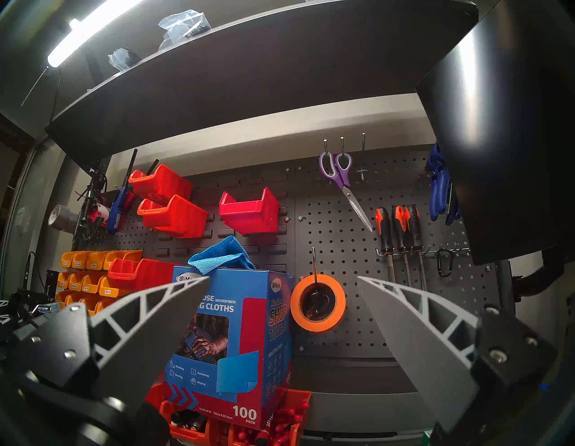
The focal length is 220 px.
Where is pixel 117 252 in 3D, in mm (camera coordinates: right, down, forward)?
(-529, 101, 639)

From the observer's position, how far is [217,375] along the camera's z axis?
303mm

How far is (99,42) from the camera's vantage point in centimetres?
77.5

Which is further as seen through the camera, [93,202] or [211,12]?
[211,12]

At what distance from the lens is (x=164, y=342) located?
7.4 cm

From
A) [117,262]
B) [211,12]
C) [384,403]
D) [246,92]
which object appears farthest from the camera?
[211,12]

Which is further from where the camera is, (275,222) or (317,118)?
(317,118)

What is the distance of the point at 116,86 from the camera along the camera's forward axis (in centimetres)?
54.3

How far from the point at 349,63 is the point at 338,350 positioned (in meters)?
0.69

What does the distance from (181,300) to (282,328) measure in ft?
1.14

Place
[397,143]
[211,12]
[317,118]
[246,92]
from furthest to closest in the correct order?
[211,12] → [317,118] → [397,143] → [246,92]

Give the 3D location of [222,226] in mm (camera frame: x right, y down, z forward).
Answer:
(-173, 15, 616)

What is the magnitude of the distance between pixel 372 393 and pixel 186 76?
34.96 inches

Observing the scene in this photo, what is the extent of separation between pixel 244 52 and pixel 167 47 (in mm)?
204

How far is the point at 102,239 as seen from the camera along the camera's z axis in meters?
0.74

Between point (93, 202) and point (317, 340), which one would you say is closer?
point (317, 340)

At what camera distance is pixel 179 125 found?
728mm

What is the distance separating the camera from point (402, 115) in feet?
2.37

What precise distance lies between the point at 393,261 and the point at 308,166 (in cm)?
33.2

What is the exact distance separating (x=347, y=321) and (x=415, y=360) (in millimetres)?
436

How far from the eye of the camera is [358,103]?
78.7cm

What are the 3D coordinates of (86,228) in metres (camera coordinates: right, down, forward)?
(-0.654, 0.024, 0.632)

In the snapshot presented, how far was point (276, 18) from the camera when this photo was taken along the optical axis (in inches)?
16.30
